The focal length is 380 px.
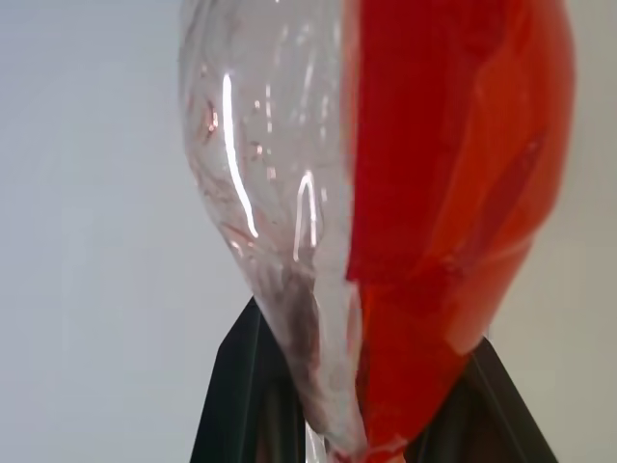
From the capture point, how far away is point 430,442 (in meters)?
0.07

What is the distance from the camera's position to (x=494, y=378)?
6.5cm

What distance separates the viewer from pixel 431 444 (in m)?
0.07

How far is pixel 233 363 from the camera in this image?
0.07m

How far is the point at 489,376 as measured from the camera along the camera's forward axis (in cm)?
6.5

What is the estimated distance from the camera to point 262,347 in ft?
0.22

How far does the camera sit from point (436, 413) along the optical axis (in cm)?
6.8

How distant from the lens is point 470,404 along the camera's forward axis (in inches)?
2.51
